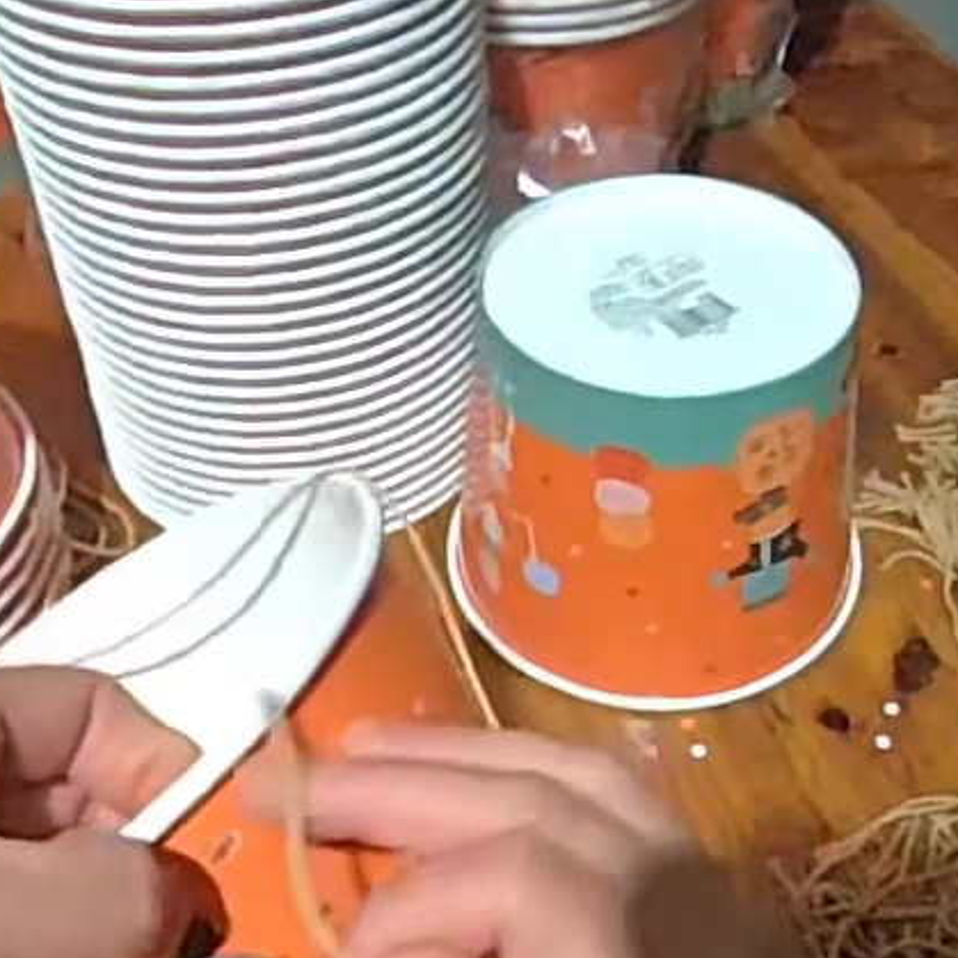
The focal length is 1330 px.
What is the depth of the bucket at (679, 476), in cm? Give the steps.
Edge pixels: (655, 173), (655, 714)
Physical span ≈ 20.2 cm
Apparent span = 714 - 173 = 541 px
Depth = focal length · physical span / apparent span = 1330 · 20.2 / 541 = 49.7 cm
